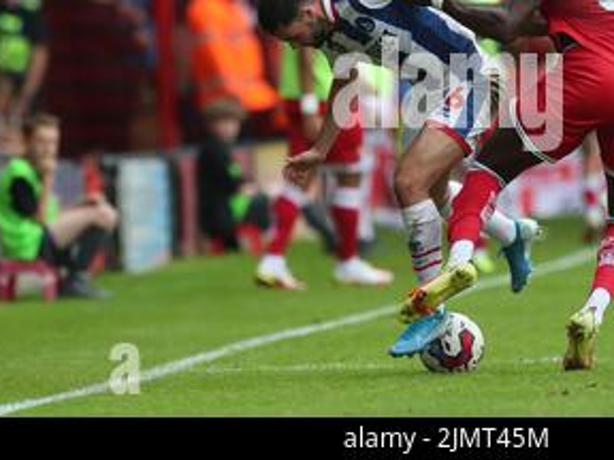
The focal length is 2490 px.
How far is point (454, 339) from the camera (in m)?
11.38
